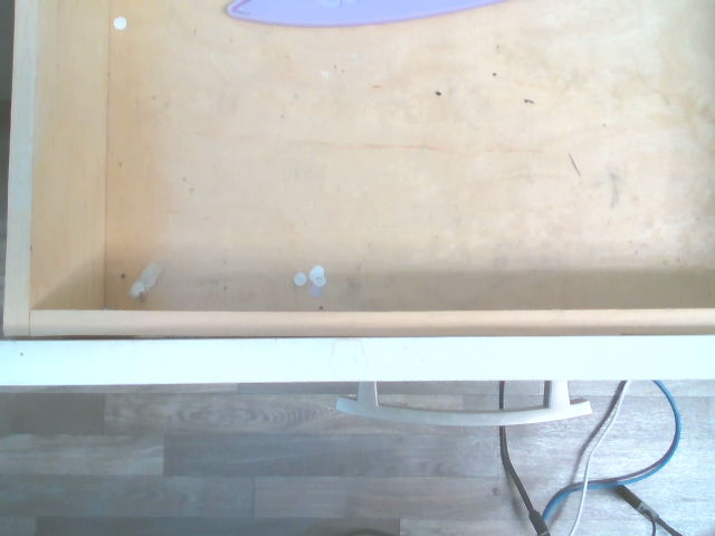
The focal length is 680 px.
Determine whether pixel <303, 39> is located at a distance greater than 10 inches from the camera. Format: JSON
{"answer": true}
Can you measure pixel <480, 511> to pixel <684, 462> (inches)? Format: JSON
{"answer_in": 12.6}
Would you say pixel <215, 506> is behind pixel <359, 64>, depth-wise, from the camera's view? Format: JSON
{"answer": true}
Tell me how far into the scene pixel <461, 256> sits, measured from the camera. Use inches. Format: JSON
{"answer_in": 14.4}
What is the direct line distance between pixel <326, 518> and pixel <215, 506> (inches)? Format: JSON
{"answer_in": 6.9}
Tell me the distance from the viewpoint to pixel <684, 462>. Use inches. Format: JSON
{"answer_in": 41.1}
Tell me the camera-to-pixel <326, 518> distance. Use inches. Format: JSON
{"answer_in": 41.6}
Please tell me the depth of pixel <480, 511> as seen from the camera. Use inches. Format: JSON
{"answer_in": 41.3}
